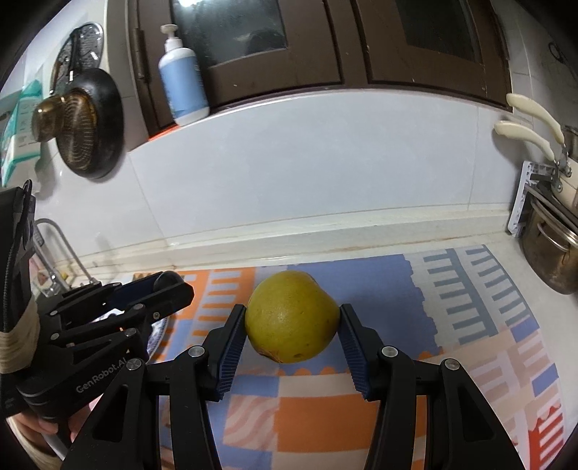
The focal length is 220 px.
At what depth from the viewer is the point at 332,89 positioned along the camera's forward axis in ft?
0.919

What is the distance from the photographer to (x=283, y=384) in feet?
0.679

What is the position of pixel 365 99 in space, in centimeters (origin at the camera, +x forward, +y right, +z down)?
(23.6, 9.7, -19.9)

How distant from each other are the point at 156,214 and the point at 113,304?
28.9 centimetres

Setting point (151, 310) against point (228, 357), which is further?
point (151, 310)

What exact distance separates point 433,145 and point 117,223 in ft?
2.019

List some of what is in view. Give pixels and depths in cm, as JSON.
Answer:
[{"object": "big yellow-green round citrus fruit", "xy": [292, 317], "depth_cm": 9.9}]

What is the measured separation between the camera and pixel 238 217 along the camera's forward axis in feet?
1.180

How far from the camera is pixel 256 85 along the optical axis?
0.284 m

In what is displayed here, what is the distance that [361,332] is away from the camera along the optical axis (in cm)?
9.0

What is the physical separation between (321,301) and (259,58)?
36.7 cm

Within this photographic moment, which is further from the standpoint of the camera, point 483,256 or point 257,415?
point 483,256

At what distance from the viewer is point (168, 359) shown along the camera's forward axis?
9.59 inches

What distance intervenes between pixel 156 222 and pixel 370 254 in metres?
0.394

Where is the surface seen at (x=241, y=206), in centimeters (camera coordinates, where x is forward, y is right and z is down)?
(34.8, -8.2, -6.7)

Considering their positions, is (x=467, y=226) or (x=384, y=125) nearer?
(x=384, y=125)

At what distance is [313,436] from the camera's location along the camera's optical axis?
155 millimetres

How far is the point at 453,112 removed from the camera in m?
0.221
